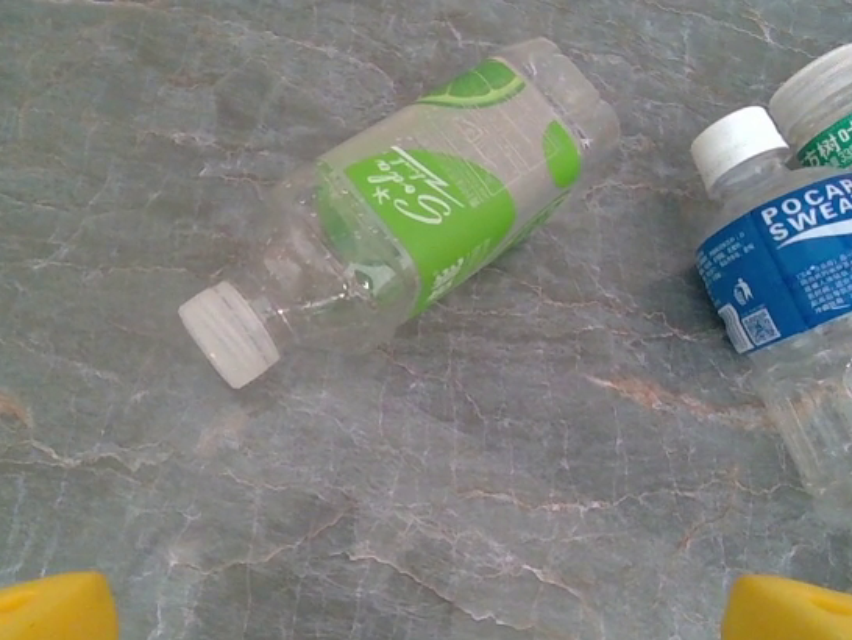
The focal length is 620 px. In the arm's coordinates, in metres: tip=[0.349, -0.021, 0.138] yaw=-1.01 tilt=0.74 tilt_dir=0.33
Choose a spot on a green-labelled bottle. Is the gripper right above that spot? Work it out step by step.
Green-labelled bottle: at (434, 205)
Spot straight below the gripper: (349, 567)
Offset right in the picture ≈ 0.020 m
Offset up in the picture ≈ 0.110 m
Picture right, in the arm's axes = (cos(yaw), sin(yaw)) = (cos(-1.01), sin(-1.01)) = (0.532, -0.847)
Picture up, in the arm's axes = (-sin(yaw), cos(yaw)) = (0.847, 0.532)
Move = offset right * picture right + offset up * picture up = 0.020 * (0.532, -0.847) + 0.110 * (0.847, 0.532) = (0.104, 0.042) m
Target = tip + move = (0.349, -0.021) + (0.104, 0.042) = (0.453, 0.021) m
Distance to move = sqrt(0.104^2 + 0.042^2) = 0.112 m
Lined up (within 0.02 m)? 0.112 >= 0.02, so no
